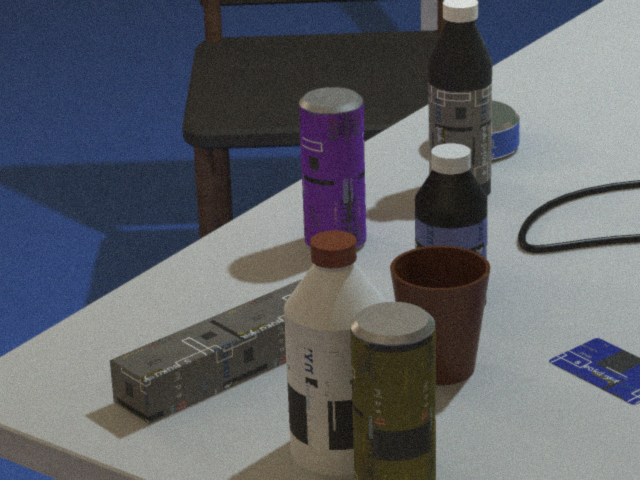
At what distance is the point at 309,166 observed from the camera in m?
1.46

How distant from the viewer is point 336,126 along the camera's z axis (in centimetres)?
143.4

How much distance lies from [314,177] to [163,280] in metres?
0.15

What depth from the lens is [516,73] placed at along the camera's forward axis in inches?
73.70

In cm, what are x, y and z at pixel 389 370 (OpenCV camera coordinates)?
(4.3, 8.0, 108.4)

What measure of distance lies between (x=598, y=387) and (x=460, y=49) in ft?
1.23

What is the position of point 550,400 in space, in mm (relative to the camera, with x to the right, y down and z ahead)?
(165, 115, 1262)

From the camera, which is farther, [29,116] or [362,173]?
[29,116]

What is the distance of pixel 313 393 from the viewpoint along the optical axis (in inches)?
45.67

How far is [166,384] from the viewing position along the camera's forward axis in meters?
1.25

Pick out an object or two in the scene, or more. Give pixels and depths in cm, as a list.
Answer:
- bottle (324, 354): 114.4 cm
- cup (446, 304): 124.8 cm

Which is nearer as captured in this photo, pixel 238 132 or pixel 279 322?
pixel 279 322

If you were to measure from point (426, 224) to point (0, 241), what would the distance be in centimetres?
205.3

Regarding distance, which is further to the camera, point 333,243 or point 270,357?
point 270,357

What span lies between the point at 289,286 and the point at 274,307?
36mm

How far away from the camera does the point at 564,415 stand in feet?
4.08

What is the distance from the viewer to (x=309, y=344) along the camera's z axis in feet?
3.76

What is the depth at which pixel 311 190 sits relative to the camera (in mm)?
1467
